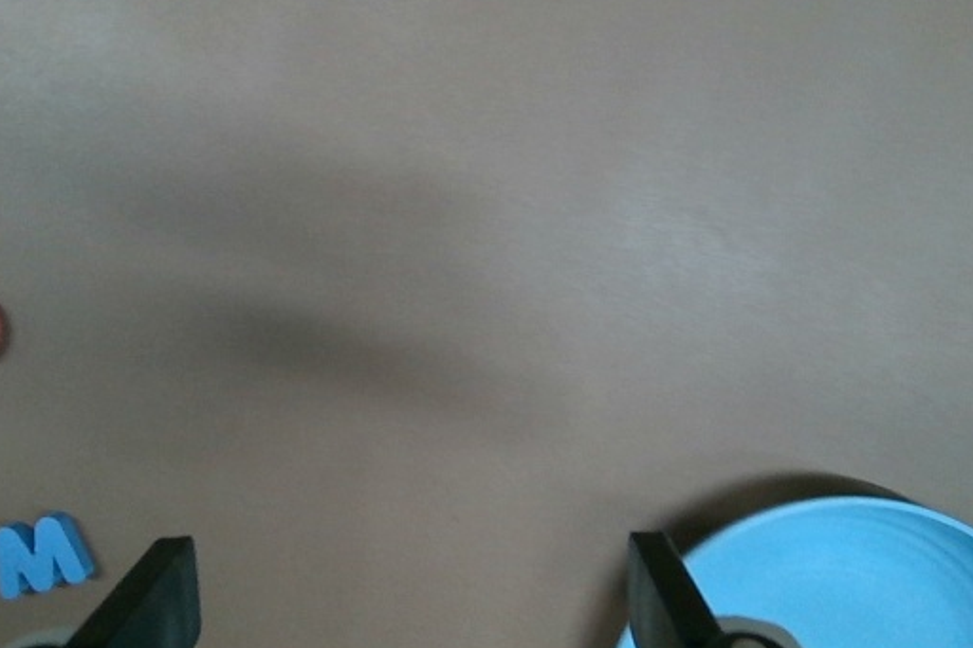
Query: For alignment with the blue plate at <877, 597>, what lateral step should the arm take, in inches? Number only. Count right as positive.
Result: 7.6
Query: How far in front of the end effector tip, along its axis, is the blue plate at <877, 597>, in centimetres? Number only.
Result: 14.1
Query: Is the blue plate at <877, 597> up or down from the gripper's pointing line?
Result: down
